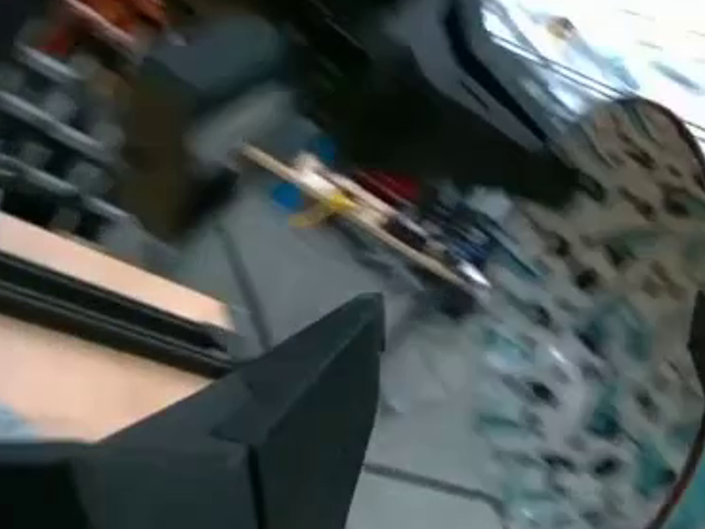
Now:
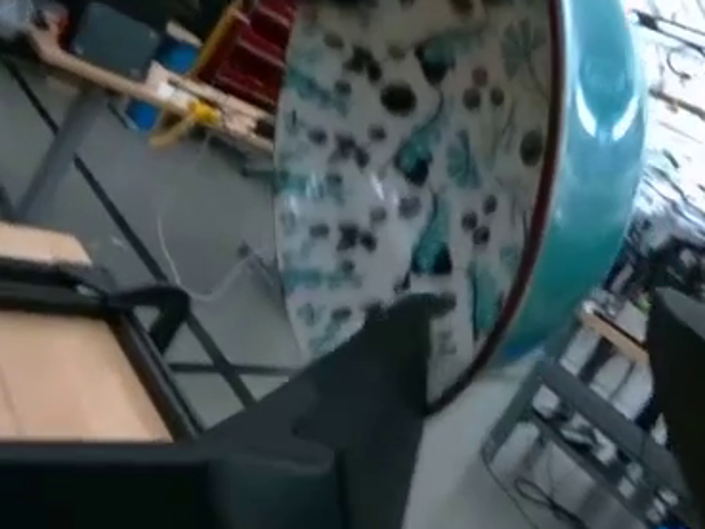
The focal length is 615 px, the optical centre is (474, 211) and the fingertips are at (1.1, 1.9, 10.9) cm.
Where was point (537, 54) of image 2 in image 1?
out of view
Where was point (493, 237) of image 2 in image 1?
[663, 414]
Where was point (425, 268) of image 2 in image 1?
[599, 430]
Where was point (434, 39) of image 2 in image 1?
[622, 236]
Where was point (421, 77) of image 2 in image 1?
[608, 264]
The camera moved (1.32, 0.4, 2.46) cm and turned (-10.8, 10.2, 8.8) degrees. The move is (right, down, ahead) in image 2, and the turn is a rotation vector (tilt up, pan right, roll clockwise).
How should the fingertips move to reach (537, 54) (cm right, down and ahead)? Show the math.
Same point in image 1: out of view, so can't triangulate
Depth ~ 13.2 cm
Right of the camera = (x - centre x) * depth / focal length = (537 - 474) * 13.2 / 615 = 1.4 cm
Down from the camera = (y - centre y) * depth / focal length = (54 - 211) * 13.2 / 615 = -3.4 cm
Offset = (right, down, depth) - fingertips = (1.4, -3.4, 13.2) - (1.1, 1.9, 10.9) = (0.3, -5.3, 2.3) cm
Is that point where the fingertips would close? no
